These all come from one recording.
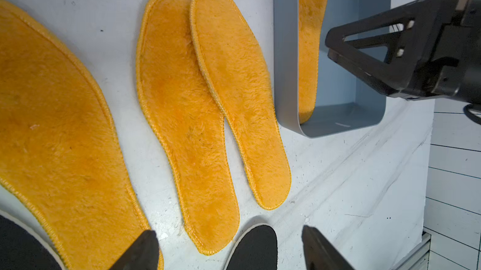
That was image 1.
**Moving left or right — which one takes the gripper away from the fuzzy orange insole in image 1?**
right

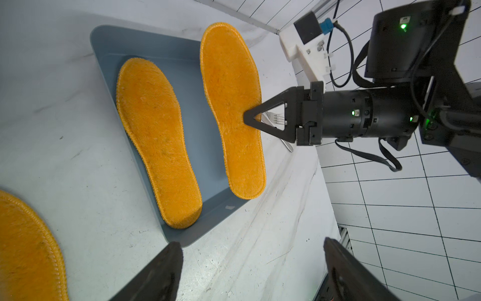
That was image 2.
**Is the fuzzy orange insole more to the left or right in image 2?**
left

